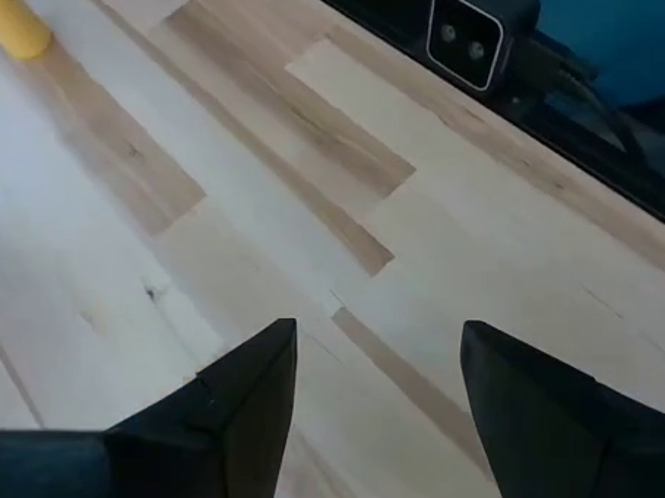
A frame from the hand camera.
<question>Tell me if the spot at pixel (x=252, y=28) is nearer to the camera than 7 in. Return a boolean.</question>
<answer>False</answer>
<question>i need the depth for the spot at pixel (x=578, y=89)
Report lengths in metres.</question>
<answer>0.221 m, roughly.</answer>
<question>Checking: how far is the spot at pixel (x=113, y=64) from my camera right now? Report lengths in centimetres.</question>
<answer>About 31.5 cm.</answer>
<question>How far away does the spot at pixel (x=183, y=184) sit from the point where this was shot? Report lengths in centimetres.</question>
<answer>That's 26.6 cm.</answer>
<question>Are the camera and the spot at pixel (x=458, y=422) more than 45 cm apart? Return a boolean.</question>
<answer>False</answer>
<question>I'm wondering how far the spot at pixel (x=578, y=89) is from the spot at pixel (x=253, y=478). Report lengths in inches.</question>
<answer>Straight line: 8.9 in.</answer>
